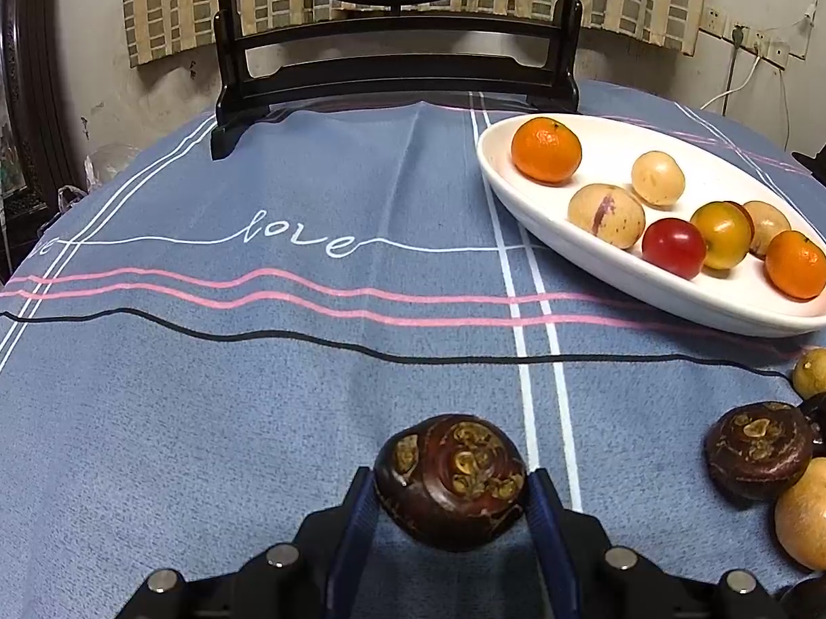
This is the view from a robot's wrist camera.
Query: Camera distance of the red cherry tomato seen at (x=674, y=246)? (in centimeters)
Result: Looks like 17.1 centimeters.
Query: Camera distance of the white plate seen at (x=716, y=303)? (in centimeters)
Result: Looks like 13.7 centimeters.
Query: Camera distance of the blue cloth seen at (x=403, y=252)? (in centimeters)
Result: Looks like 19.9 centimeters.
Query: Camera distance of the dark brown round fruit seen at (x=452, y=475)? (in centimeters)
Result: Looks like 10.7 centimeters.
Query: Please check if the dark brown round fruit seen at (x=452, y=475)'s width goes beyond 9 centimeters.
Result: no
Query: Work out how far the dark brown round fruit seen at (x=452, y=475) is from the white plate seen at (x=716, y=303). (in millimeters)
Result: 120 millimeters or so.
